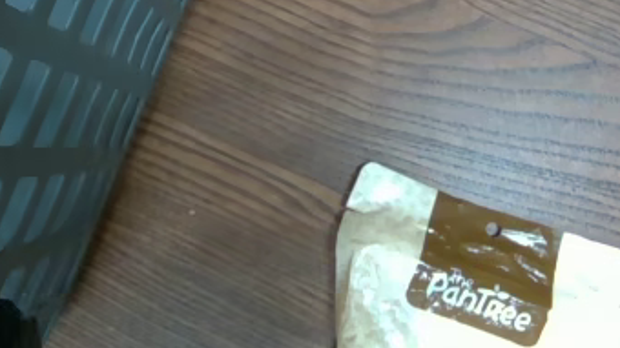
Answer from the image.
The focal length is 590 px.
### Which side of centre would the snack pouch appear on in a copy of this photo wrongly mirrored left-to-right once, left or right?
left

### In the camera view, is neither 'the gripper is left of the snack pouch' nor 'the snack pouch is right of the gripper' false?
yes

